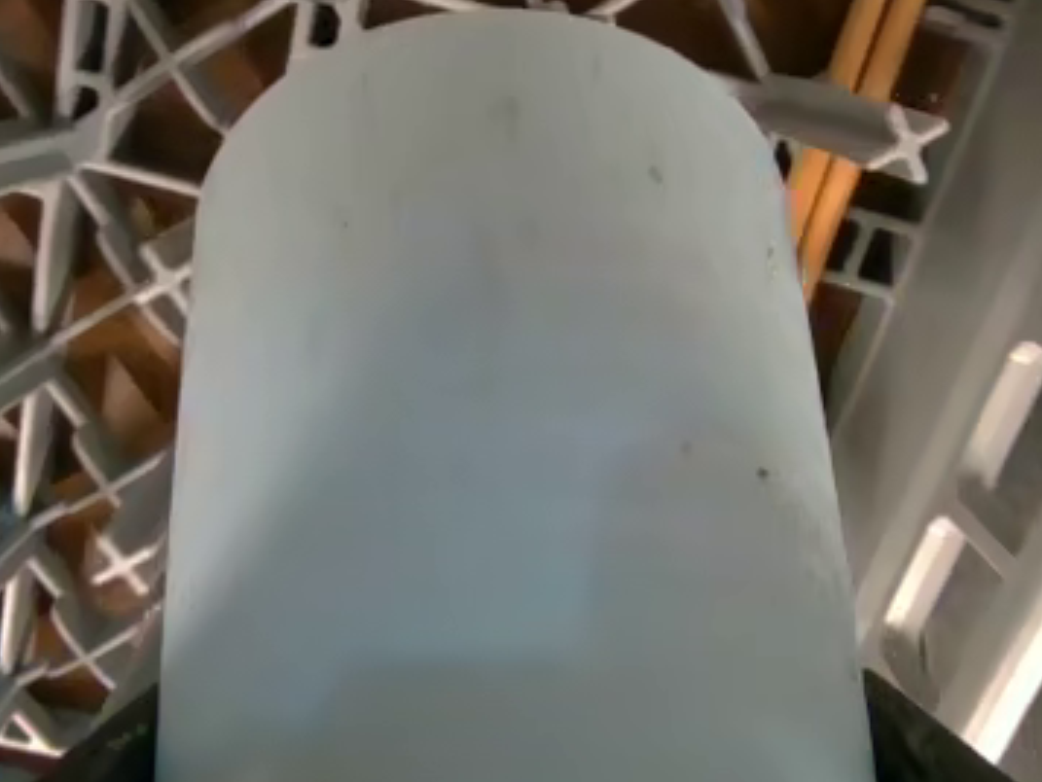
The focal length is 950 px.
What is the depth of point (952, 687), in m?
0.179
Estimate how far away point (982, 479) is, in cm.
19.2
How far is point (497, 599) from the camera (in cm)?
6.5
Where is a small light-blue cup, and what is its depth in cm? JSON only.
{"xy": [523, 447], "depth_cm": 6.8}
